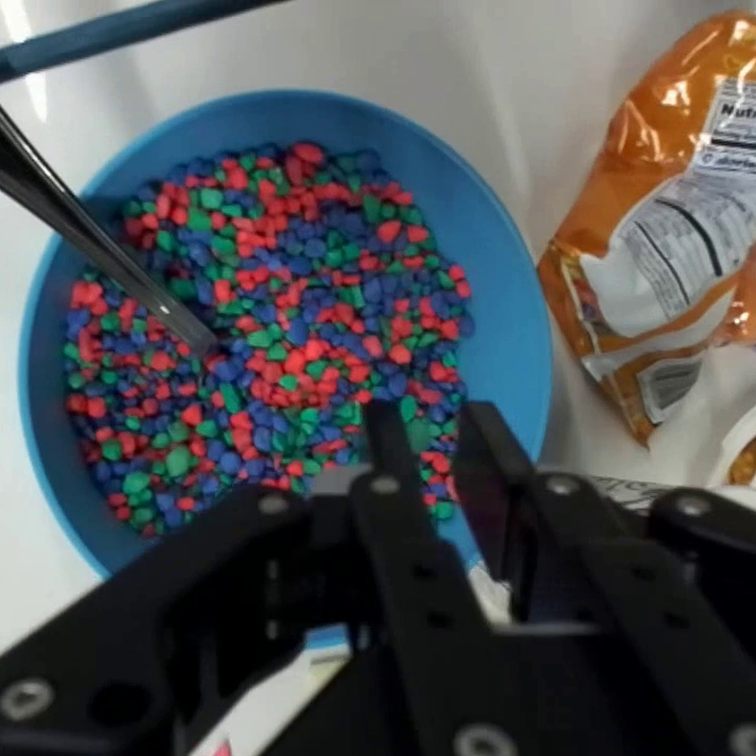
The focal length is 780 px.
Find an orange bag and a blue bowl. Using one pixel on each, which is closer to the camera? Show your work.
Orange bag: pixel (714, 139), depth ≈ 30.5 cm
Blue bowl: pixel (285, 118), depth ≈ 24.4 cm
Depths: 24.4 < 30.5
Answer: blue bowl
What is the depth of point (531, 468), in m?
0.142
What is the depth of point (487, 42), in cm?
33.2
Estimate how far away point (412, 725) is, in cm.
7.4
